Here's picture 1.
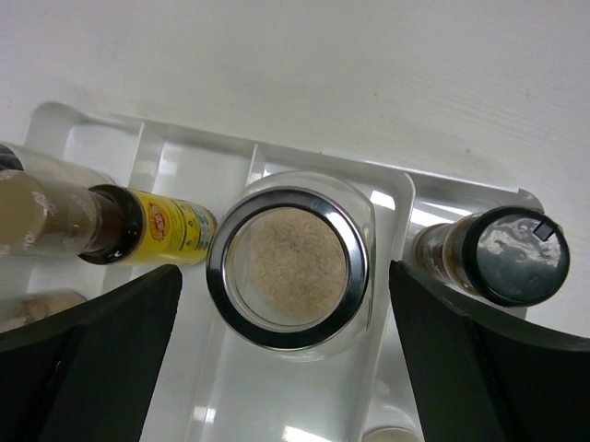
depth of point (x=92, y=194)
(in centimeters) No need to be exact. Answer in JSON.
{"value_cm": 14}

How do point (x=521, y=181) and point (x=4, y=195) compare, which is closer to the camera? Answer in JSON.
{"value": "point (x=4, y=195)"}

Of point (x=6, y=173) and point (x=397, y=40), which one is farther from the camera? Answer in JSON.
{"value": "point (x=397, y=40)"}

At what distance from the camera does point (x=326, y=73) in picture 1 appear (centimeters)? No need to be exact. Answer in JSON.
{"value_cm": 27}

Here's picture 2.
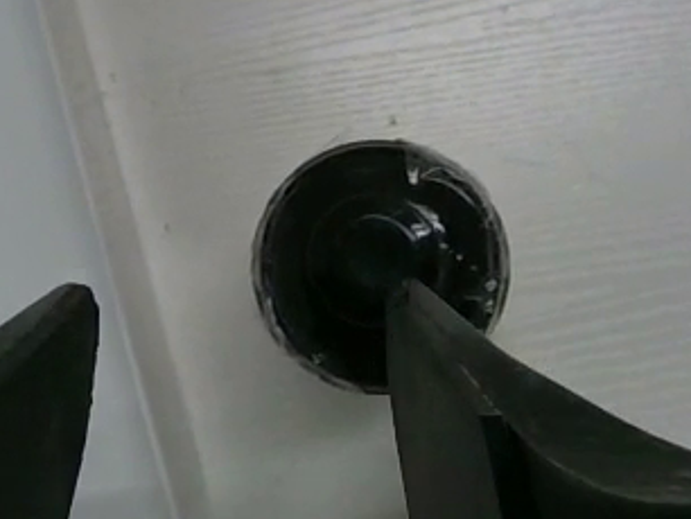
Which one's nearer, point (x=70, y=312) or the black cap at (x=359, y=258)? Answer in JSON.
{"value": "point (x=70, y=312)"}

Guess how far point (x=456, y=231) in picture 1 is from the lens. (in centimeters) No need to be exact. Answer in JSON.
{"value_cm": 17}

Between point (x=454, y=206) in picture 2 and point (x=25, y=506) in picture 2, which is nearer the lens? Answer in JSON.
{"value": "point (x=25, y=506) in picture 2"}

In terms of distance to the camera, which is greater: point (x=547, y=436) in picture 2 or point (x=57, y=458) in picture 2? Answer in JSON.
{"value": "point (x=57, y=458) in picture 2"}

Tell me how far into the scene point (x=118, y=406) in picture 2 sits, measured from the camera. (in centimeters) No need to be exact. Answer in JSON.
{"value_cm": 31}

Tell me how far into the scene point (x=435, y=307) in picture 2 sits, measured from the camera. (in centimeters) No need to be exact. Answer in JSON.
{"value_cm": 13}

